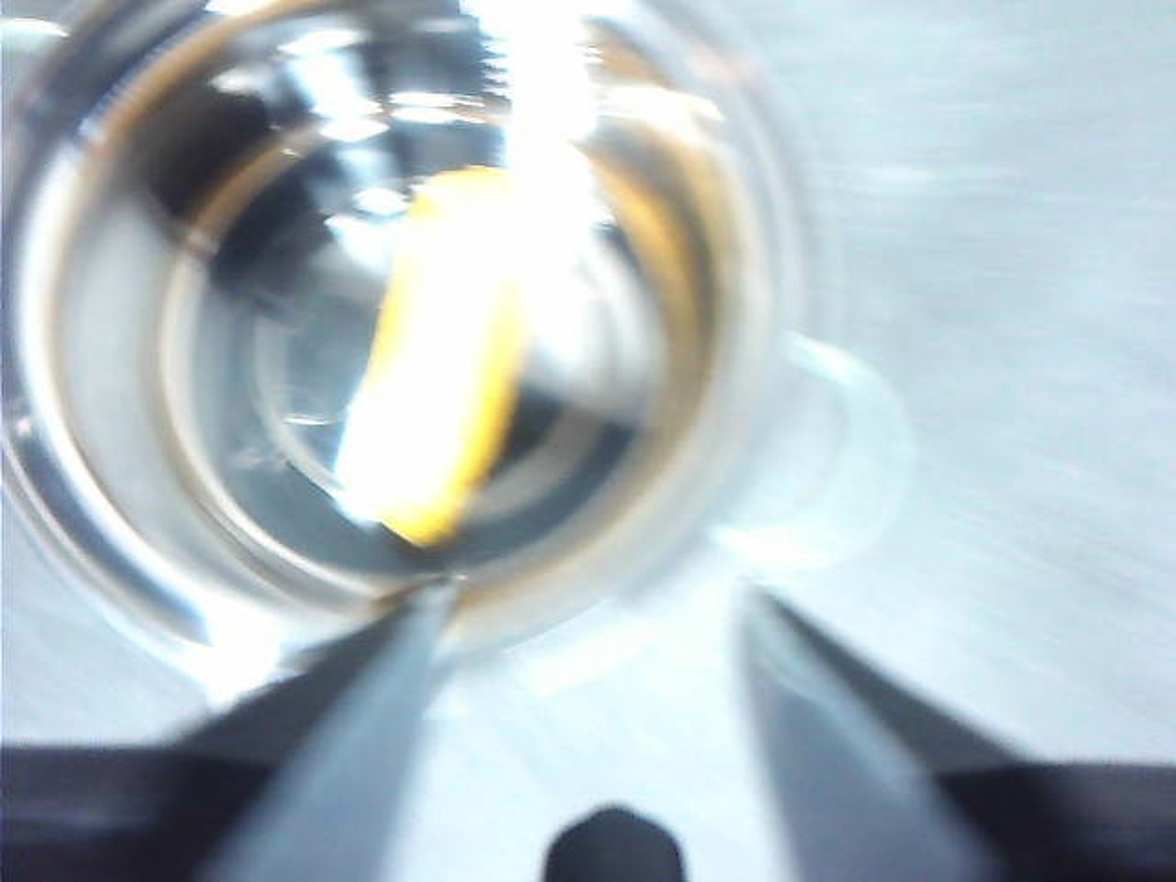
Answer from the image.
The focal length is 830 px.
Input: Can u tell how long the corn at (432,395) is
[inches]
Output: 5.6 in
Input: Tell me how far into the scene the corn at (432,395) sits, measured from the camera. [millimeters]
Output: 302 mm
